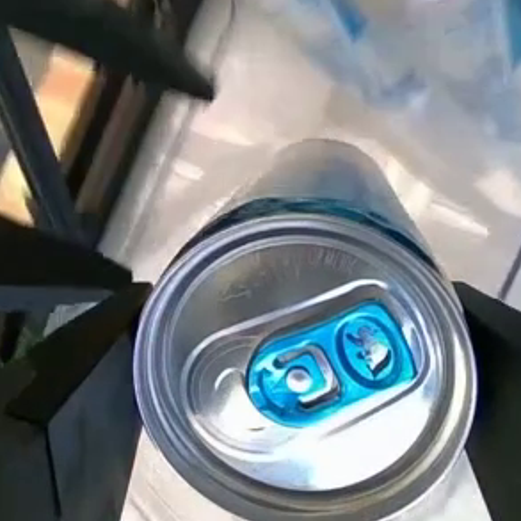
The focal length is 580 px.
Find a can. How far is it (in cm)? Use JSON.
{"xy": [306, 360], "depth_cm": 8.4}
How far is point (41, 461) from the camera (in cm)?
6.0
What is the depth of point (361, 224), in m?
0.082
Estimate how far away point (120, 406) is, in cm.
8.5
